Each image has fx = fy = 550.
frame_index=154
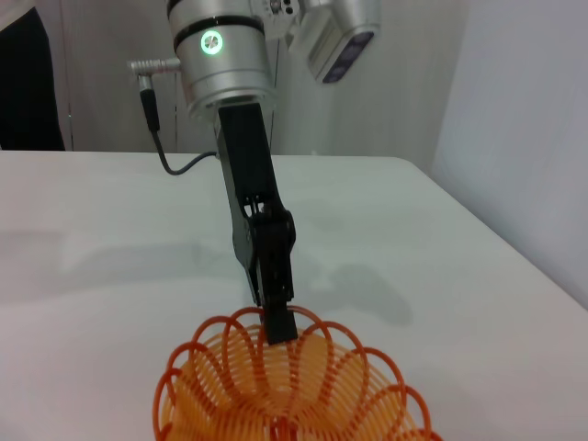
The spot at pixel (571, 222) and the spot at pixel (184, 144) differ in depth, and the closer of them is the spot at pixel (571, 222).
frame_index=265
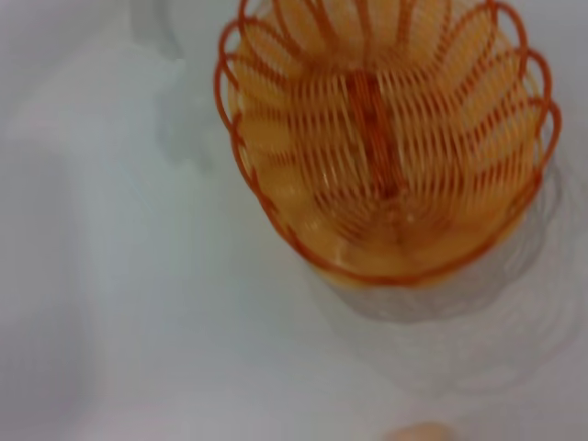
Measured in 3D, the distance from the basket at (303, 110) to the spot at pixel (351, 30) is 2 in.
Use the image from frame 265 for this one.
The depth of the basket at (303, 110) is 11 in.
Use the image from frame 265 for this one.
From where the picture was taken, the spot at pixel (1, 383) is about 10 in away.
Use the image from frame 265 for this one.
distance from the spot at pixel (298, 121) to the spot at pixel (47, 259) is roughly 6 in
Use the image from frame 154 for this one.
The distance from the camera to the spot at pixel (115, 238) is 22 in.
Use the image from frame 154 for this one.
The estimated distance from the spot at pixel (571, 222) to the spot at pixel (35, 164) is 24 in.
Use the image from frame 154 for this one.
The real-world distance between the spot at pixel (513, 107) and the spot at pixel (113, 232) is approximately 19 in.
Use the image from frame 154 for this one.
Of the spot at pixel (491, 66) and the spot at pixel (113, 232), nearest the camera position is the spot at pixel (113, 232).
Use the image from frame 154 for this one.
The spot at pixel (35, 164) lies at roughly 27 in from the camera.
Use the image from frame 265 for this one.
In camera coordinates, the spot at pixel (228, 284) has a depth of 11 in.
